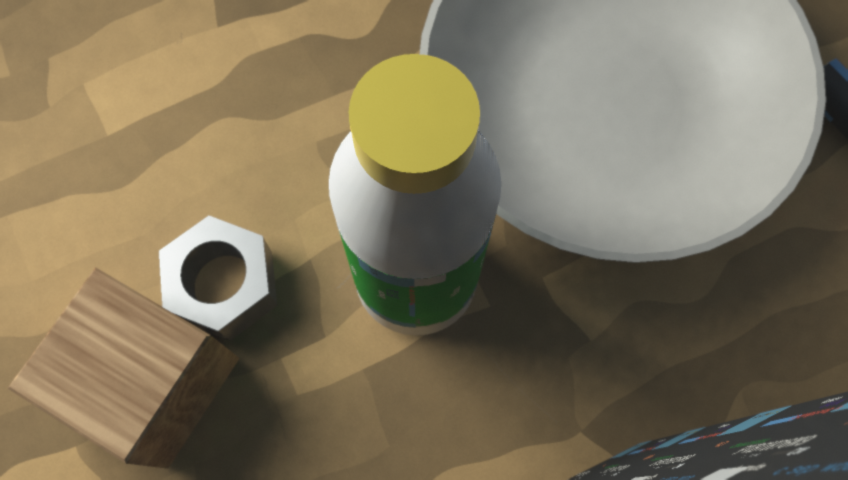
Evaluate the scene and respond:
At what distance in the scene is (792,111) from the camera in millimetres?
314

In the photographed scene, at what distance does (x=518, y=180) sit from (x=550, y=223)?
26 millimetres

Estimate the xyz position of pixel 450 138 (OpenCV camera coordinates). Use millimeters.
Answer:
(6, -23, 183)

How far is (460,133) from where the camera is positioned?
0.184 m

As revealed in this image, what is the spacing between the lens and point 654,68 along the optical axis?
0.345m

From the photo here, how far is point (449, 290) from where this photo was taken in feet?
0.839

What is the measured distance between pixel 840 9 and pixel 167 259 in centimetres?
30.5

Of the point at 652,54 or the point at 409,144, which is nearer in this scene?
the point at 409,144

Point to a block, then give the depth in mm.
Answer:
(125, 372), 262 mm

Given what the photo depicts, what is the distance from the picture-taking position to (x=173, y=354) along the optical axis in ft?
0.865

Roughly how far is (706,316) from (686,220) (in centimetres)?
3.9

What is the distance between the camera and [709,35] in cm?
34.1

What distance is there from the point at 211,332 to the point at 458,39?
0.497 feet

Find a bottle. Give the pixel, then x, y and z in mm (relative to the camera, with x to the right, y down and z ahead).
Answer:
(415, 193), at (-2, -11, 193)

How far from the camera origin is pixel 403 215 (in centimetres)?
20.4

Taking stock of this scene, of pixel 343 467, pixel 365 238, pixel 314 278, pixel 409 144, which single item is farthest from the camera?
pixel 314 278

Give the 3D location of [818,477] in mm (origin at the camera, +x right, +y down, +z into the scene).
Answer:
(44, 27, 91)

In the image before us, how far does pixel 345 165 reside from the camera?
212 millimetres
